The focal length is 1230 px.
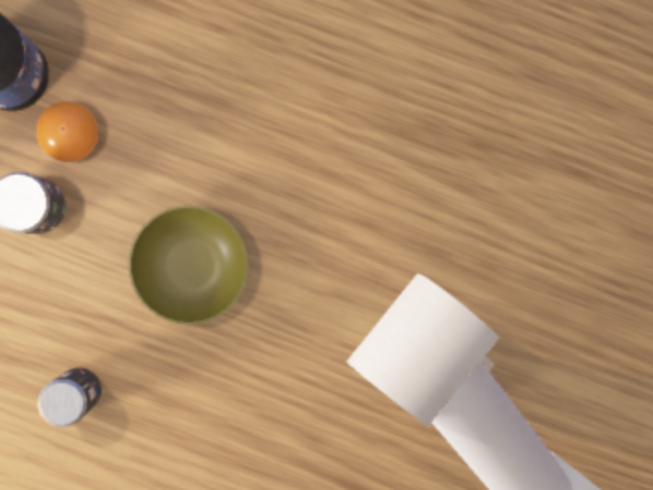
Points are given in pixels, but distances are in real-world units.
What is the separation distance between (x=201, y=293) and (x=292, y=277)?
109 millimetres

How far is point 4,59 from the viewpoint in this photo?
122.1 cm

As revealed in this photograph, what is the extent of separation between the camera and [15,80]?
1.301m

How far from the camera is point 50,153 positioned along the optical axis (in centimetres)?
140.8

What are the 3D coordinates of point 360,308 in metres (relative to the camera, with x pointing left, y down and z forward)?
(-0.041, 0.076, 1.474)

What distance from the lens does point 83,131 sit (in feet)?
4.589

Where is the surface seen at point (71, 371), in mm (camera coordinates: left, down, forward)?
(294, 145, 1410)

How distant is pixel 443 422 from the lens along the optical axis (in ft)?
3.269

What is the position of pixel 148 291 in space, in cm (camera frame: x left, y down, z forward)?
(20.8, 5.5, 144.0)

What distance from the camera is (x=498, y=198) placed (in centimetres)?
148.4

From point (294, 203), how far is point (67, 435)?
38.6 cm

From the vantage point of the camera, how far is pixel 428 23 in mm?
1479

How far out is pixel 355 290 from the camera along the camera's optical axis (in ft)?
4.836

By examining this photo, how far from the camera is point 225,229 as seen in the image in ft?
4.725
